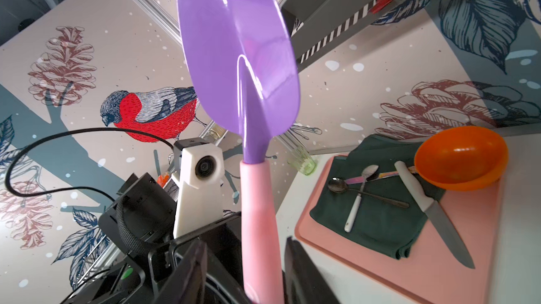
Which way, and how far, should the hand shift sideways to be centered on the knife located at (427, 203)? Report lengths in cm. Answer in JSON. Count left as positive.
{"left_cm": -32.3}
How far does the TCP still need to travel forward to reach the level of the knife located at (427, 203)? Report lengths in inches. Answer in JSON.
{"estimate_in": 8.5}
